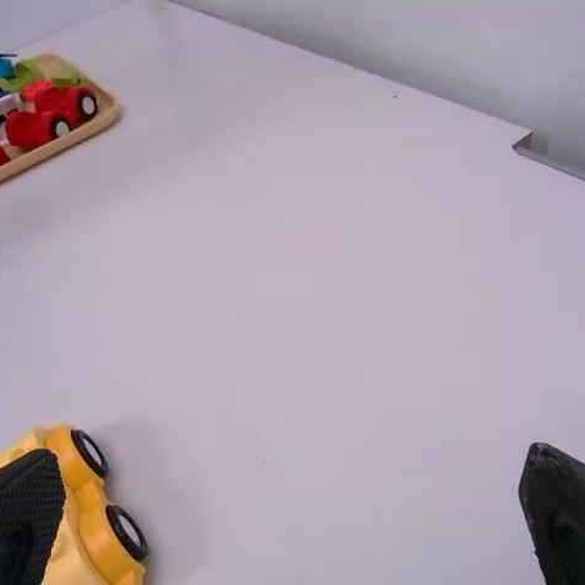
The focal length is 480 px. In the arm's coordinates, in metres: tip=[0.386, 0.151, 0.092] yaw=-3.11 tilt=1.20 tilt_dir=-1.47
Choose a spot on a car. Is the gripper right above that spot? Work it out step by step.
Car: at (99, 547)
Spot straight below the gripper: below the picture
Gap right in the picture ≈ -0.096 m
Gap up in the picture ≈ 0.016 m
Picture right, in the arm's axes = (cos(yaw), sin(yaw)) = (cos(-3.11), sin(-3.11)) = (-1.000, -0.032)
Picture up, in the arm's axes = (-sin(yaw), cos(yaw)) = (0.032, -1.000)
Move = gap right × picture right + gap up × picture up = -0.096 × (-1.000, -0.032) + 0.016 × (0.032, -1.000) = (0.097, -0.013) m
Target = tip + move = (0.386, 0.151) + (0.097, -0.013) = (0.483, 0.138) m
Distance to move = √(0.097² + (-0.013)²) = 0.098 m
Lined up (within 0.02 m)? 0.098 ≥ 0.02, so no
